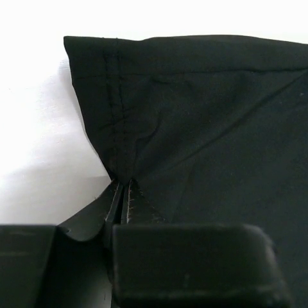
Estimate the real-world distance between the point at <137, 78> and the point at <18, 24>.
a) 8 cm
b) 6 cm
b
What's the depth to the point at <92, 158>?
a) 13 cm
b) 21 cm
a
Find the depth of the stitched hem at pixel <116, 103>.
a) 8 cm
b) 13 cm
b
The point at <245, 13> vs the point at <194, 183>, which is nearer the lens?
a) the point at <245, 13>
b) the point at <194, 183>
a
